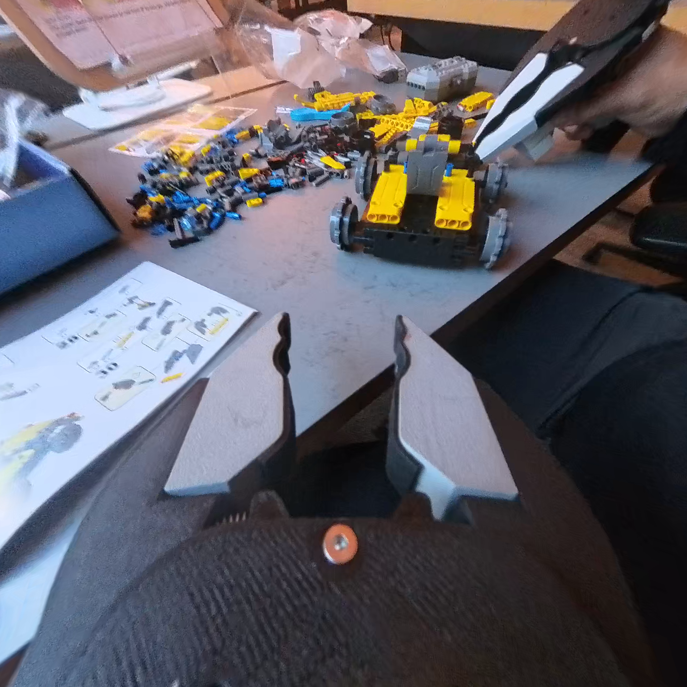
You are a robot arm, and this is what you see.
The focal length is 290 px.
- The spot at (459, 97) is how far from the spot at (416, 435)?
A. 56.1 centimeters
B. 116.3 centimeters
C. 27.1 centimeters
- A
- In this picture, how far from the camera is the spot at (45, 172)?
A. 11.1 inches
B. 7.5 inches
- A
